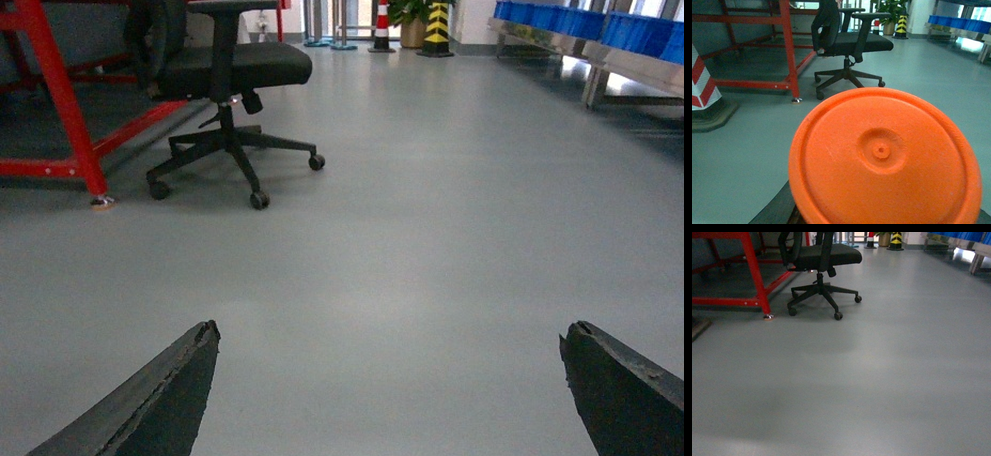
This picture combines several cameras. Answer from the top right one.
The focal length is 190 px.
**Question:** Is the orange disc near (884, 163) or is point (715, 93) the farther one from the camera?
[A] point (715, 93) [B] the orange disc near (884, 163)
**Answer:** [A] point (715, 93)

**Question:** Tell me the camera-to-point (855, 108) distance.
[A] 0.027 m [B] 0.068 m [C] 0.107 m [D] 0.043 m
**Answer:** [B] 0.068 m

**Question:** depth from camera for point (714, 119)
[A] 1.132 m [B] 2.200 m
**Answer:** [A] 1.132 m

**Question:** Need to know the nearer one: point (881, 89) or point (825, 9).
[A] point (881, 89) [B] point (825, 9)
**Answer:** [A] point (881, 89)

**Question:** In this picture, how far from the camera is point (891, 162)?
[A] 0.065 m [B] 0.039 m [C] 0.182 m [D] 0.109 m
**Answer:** [A] 0.065 m

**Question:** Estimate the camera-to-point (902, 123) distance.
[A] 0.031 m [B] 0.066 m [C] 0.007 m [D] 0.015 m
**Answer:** [B] 0.066 m

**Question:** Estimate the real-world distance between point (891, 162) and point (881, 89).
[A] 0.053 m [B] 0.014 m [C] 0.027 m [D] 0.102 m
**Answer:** [C] 0.027 m

